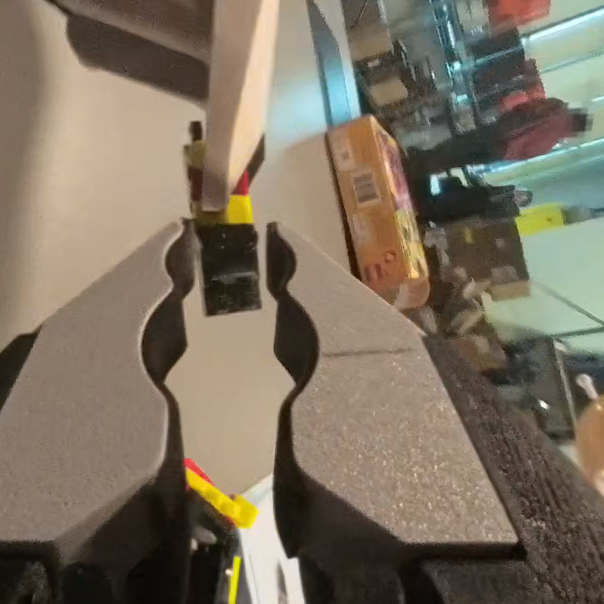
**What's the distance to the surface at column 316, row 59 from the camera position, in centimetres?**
56.4 cm or so.

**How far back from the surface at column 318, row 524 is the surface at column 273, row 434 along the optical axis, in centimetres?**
23.0 cm, approximately.

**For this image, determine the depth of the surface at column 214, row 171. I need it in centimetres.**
I'd say 13.9 cm.

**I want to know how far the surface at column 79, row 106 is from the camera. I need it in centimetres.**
Somewhere near 19.6 cm.

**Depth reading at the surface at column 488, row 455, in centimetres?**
7.9 cm from the camera.

